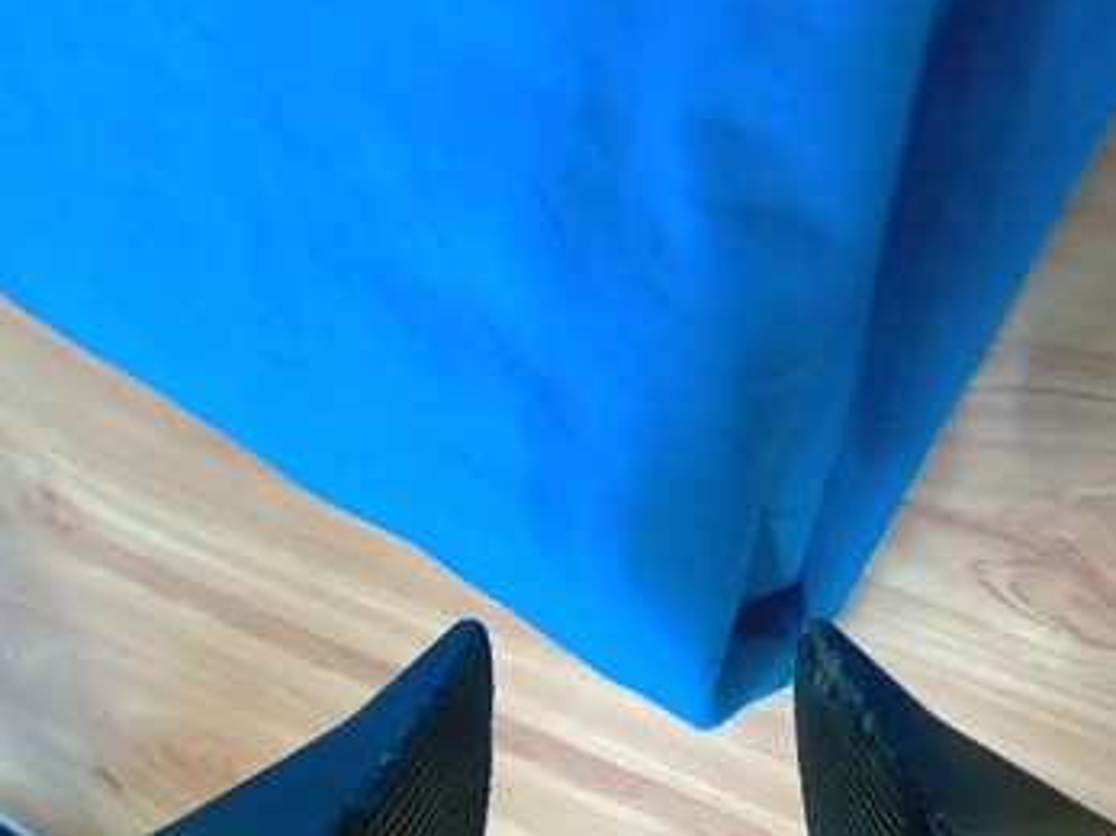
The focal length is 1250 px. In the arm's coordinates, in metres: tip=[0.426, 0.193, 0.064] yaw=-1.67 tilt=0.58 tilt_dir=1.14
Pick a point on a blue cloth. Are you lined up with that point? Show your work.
Blue cloth: at (558, 117)
Going straight down, the gripper lands at: (700, 579)
Offset right in the picture ≈ -0.022 m
Offset up in the picture ≈ 0.054 m
Picture right, in the arm's axes = (cos(yaw), sin(yaw)) = (cos(-1.67), sin(-1.67)) = (-0.099, -0.995)
Picture up, in the arm's axes = (-sin(yaw), cos(yaw)) = (0.995, -0.099)
Move = offset right * picture right + offset up * picture up = -0.022 * (-0.099, -0.995) + 0.054 * (0.995, -0.099) = (0.056, 0.017) m
New position = tip + move = (0.426, 0.193) + (0.056, 0.017) = (0.482, 0.210) m
Distance to move = sqrt(0.056^2 + 0.017^2) = 0.059 m
Lined up (within 0.02 m)? 0.059 >= 0.02, so no
